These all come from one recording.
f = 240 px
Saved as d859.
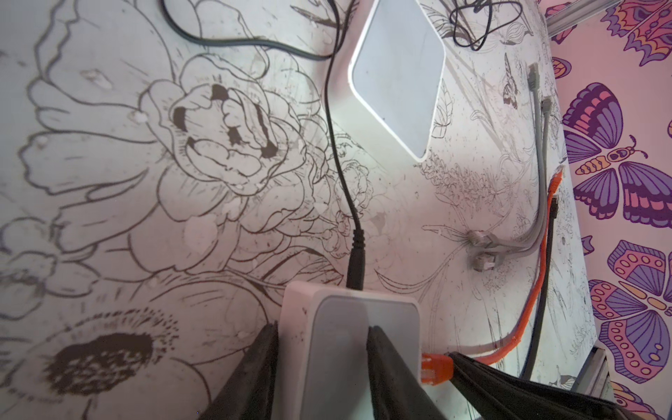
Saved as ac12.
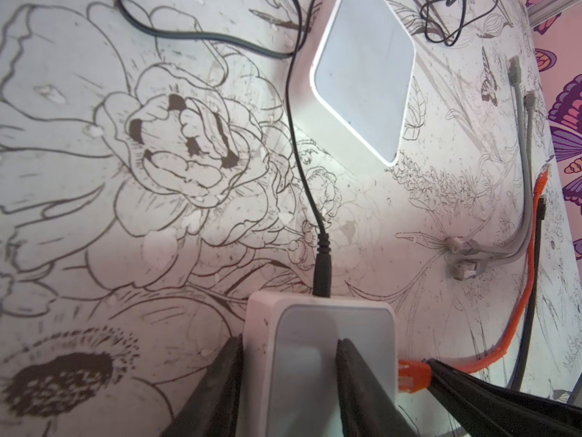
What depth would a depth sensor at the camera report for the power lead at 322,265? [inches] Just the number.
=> 4.5
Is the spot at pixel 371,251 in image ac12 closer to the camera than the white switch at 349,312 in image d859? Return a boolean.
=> false
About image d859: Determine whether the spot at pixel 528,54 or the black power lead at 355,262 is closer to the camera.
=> black power lead at 355,262
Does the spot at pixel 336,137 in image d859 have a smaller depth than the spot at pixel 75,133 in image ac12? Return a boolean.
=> false
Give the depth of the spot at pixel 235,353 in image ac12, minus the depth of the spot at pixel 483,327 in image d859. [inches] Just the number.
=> -4.8
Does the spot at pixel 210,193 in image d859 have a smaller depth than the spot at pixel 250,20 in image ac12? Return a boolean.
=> true
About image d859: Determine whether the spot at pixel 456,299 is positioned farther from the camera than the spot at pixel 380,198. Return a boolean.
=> true
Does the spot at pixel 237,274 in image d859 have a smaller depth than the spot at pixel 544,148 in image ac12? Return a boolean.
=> true
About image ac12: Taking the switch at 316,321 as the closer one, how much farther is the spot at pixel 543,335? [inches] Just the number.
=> 9.2
